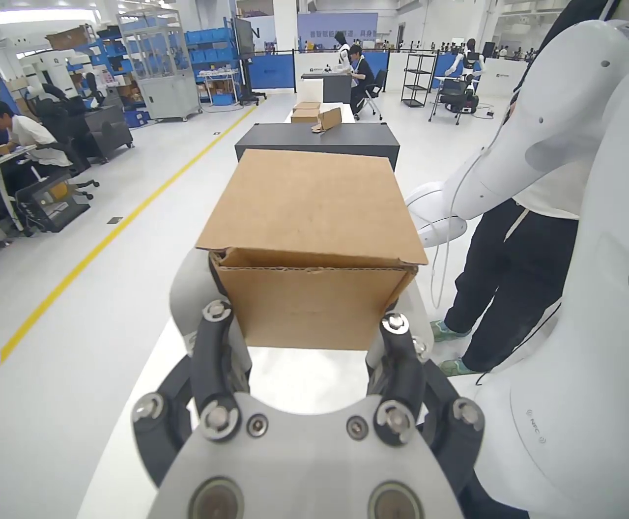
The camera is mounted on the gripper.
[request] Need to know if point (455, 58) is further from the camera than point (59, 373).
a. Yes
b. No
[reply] a.
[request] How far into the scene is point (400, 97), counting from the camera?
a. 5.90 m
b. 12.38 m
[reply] a.
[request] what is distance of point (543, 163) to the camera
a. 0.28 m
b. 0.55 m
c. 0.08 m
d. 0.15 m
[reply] a.
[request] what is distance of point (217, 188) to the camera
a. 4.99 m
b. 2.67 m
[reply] b.
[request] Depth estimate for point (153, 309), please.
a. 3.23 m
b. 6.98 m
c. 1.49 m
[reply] c.
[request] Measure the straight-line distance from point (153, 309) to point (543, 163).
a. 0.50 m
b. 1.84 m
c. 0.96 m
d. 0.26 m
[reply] b.
